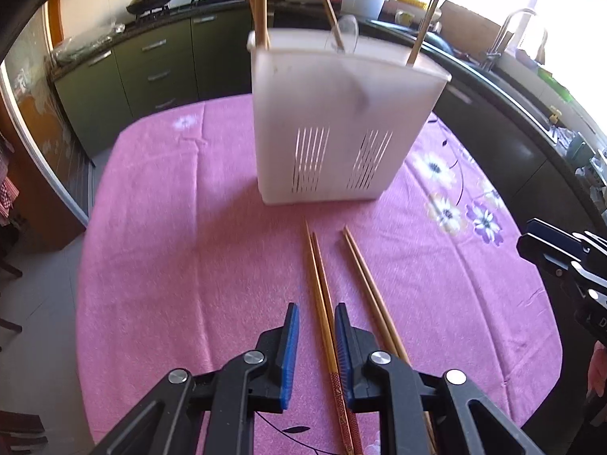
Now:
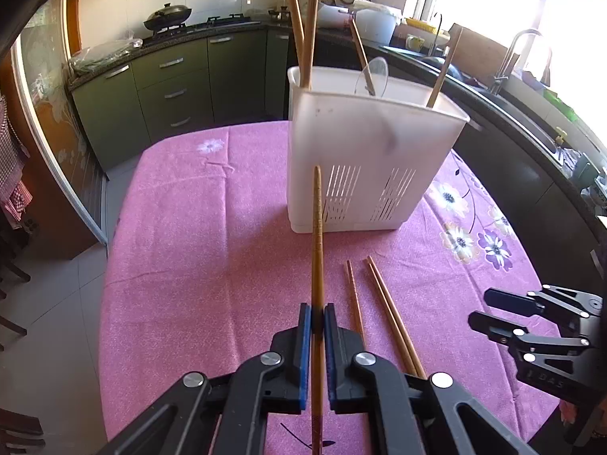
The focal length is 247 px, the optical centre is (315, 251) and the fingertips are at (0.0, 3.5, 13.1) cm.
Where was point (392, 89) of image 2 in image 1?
[363, 48]
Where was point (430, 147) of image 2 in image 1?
[406, 107]
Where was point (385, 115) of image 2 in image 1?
[352, 72]
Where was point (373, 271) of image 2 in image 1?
[350, 243]
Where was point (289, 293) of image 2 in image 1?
[259, 267]
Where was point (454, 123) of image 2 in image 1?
[433, 81]
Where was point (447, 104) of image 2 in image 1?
[426, 63]
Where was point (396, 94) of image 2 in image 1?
[370, 55]
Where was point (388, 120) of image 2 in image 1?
[356, 78]
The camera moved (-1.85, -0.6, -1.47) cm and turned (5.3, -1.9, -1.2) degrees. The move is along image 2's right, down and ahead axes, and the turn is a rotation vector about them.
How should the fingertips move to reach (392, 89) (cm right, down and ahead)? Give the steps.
In image 1: (363, 48)
Lens distortion: too large to triangulate
Estimated depth ≈ 17.7 cm
Right of the camera ≈ 6.8 cm
Down from the camera ≈ -14.4 cm
Offset = (right, down, depth) - fingertips = (6.8, -14.4, 17.7) - (0.0, 3.5, 13.1) = (6.8, -17.9, 4.6) cm
If I closed now, would that point be between the fingertips? no
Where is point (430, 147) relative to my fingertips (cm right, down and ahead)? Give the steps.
In image 1: (406, 107)
Lens distortion: too large to triangulate
Estimated depth ≈ 17.4 cm
Right of the camera ≈ 9.4 cm
Down from the camera ≈ -8.5 cm
Offset = (right, down, depth) - fingertips = (9.4, -8.5, 17.4) - (0.0, 3.5, 13.1) = (9.4, -12.0, 4.3) cm
If I closed now, would that point be between the fingertips? no
